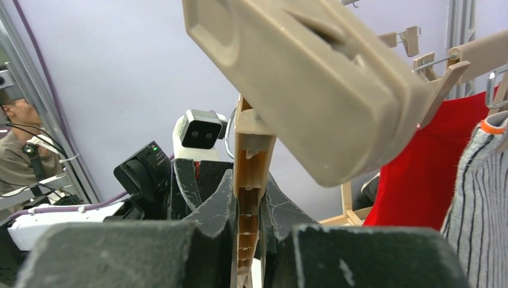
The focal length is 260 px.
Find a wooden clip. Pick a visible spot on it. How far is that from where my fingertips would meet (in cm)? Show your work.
Where the fingertips would meet: at (249, 174), depth: about 15.0 cm
Wooden clip: at (410, 35), depth: about 48.0 cm
Ahead = object depth - fingertip depth = 48.0 - 15.0 = 33.0 cm
Right of the fingertips: about 29.6 cm
Down from the fingertips: about -22.1 cm
Total distance = sqrt(ahead^2 + right^2 + down^2) = sqrt(33.0^2 + 29.6^2 + (-22.1)^2) = 49.5 cm
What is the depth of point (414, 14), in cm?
63.8
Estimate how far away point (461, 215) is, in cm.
15.7
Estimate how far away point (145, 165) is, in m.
0.33
